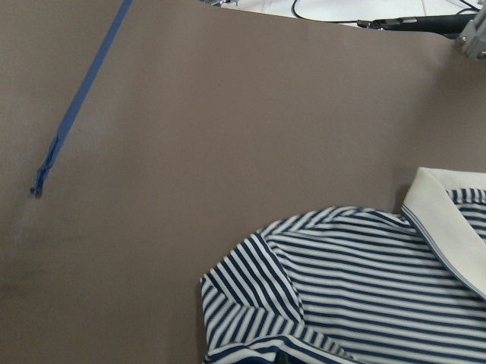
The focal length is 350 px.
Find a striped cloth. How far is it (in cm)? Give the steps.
Location: (335, 284)
Edge pixels: (202, 285), (465, 285)
Size in pixels = 465 − 202 = 263 px
Actual size ≈ 16.8 cm
Depth = focal length × actual size / size in pixels = 350 × 16.8 / 263 = 22.4 cm
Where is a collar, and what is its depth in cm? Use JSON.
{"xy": [429, 208], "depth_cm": 25.4}
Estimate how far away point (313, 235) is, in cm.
24.3
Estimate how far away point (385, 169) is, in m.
0.282
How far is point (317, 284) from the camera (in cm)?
22.6
